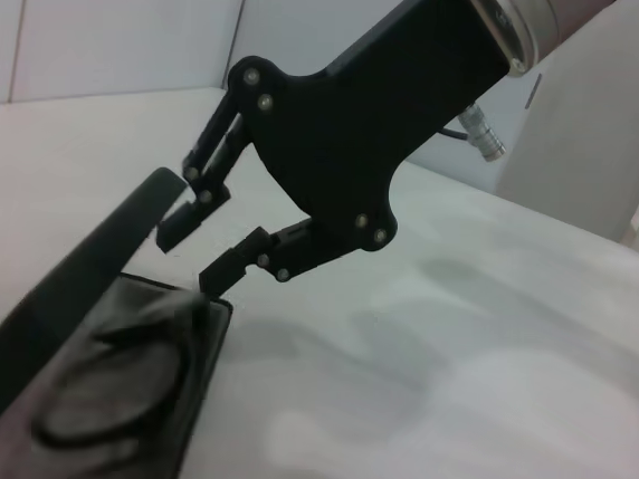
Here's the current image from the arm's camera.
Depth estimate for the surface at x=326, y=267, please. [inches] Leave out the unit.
19.3
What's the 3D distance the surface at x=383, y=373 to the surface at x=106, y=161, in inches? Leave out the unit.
11.8
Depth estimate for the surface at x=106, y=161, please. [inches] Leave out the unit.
21.6
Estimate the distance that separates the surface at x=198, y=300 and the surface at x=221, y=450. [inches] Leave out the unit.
4.2
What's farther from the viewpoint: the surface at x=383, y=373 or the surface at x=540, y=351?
surface at x=540, y=351
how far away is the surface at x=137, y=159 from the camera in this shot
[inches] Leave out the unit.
22.7
